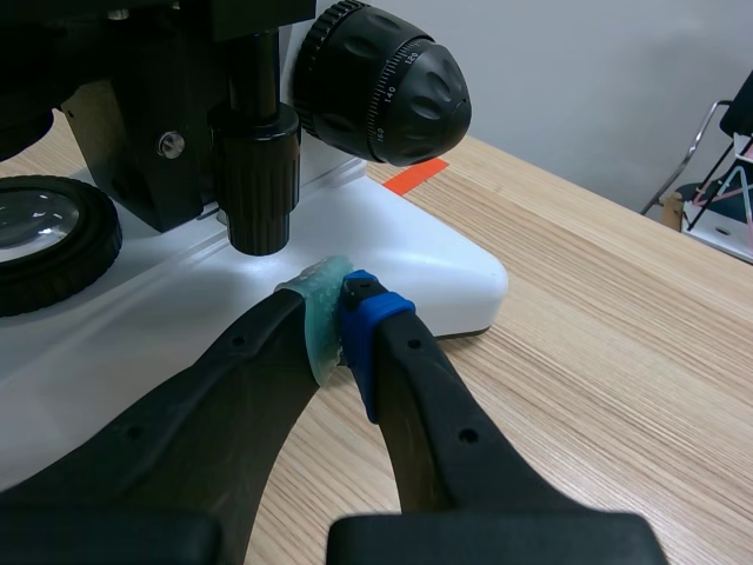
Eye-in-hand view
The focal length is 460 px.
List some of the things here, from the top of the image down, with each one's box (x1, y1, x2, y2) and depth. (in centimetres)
1. white microscope: [0, 0, 507, 487], 13.3 cm
2. orange tape: [384, 158, 448, 195], 37.4 cm

